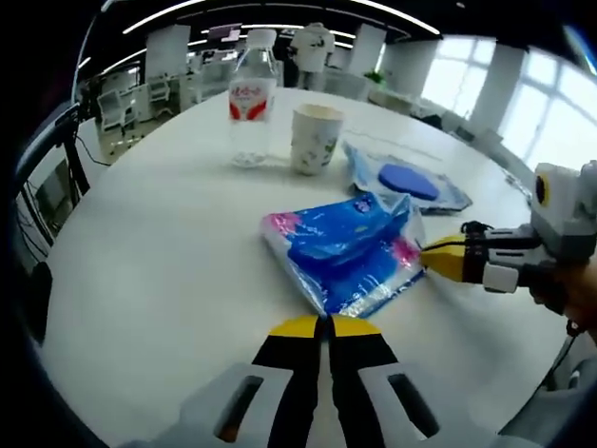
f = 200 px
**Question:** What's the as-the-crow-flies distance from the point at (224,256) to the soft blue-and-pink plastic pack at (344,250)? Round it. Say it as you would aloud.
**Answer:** ten centimetres

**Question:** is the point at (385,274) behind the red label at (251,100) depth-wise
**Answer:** no

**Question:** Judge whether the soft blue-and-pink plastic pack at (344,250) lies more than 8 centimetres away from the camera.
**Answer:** yes

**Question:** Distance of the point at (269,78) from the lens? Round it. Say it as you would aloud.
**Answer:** eighteen centimetres

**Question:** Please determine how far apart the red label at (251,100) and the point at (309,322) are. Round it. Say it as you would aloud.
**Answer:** twenty-two centimetres

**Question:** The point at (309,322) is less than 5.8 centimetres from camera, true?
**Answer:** no

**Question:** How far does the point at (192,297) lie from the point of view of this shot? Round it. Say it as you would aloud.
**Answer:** thirteen centimetres

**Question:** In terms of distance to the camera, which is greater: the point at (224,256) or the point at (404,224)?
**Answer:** the point at (404,224)

